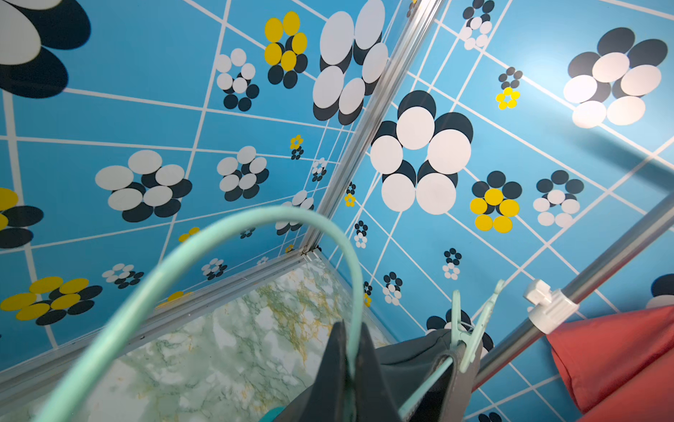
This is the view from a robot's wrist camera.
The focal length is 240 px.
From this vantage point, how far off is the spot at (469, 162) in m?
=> Approx. 0.506 m.
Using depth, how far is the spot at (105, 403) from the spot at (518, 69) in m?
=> Approx. 0.836 m.
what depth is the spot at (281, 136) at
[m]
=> Approx. 0.455 m.
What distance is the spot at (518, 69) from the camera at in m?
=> Approx. 0.430 m.
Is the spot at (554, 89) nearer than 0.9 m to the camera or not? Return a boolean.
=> True
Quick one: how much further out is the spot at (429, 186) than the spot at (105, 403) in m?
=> Approx. 0.198 m.
